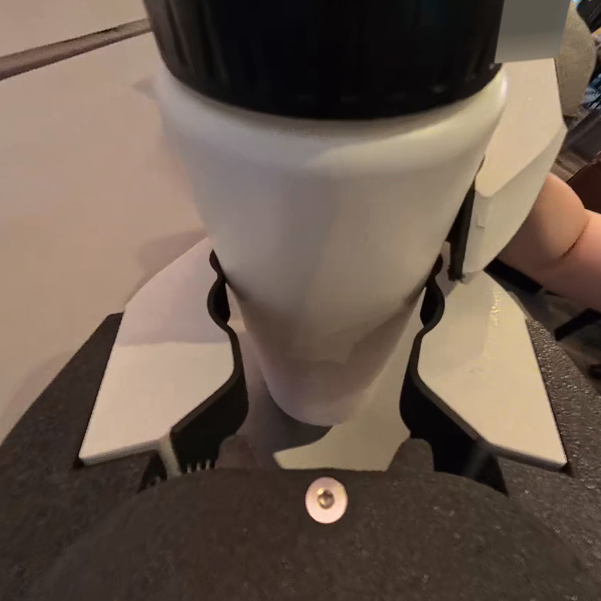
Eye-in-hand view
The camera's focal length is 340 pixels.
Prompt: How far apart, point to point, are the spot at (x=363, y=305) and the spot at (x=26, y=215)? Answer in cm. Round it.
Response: 25

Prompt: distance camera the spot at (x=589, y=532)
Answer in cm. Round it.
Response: 5

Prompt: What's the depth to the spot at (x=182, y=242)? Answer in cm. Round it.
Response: 26

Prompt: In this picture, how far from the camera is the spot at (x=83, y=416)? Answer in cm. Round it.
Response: 7

